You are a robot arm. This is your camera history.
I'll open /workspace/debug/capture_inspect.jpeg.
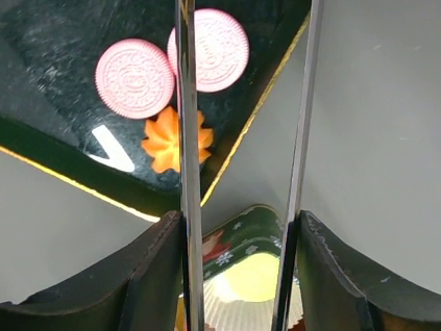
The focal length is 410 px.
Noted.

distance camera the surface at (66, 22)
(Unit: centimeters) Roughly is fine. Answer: Around 24 cm.
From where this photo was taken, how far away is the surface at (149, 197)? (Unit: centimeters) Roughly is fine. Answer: Around 26 cm.
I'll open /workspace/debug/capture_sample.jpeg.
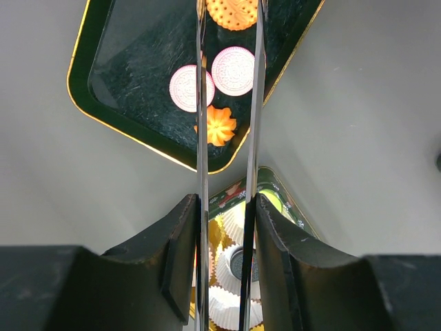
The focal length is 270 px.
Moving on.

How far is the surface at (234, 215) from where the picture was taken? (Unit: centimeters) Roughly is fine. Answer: Around 28 cm.
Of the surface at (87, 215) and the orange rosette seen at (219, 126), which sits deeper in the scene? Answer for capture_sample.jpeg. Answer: The surface at (87, 215).
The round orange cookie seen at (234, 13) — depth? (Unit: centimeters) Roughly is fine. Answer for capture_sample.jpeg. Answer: Around 24 cm.
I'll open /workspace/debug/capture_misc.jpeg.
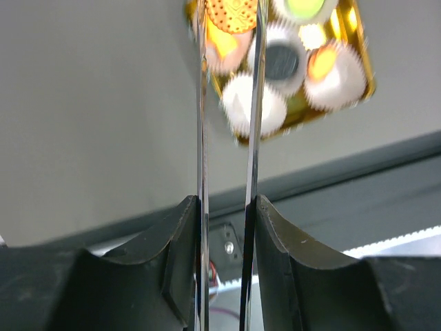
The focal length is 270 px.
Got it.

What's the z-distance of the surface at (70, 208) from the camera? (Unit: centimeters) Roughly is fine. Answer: Around 39 cm.
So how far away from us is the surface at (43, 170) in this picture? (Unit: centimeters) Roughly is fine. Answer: Around 37 cm.
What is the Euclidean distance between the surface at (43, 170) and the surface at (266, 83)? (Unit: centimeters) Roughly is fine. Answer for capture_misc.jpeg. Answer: Around 33 cm.
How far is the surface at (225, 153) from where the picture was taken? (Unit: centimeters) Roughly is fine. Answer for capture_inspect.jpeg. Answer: Around 24 cm.
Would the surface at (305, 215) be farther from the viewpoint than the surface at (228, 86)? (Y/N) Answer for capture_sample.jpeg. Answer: Y.
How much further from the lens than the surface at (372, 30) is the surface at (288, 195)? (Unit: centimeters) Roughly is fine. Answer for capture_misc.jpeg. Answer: Around 7 cm.
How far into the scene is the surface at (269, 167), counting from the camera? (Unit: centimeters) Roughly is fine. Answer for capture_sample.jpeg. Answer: Around 30 cm.
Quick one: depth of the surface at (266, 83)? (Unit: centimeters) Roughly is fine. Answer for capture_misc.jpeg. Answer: Around 32 cm.
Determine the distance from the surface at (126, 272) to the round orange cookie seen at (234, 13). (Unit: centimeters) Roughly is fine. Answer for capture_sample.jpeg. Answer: Around 25 cm.
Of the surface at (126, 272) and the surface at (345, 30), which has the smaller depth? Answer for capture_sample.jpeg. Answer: The surface at (126, 272).
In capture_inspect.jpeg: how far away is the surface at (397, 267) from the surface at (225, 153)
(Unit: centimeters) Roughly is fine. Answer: Around 15 cm.
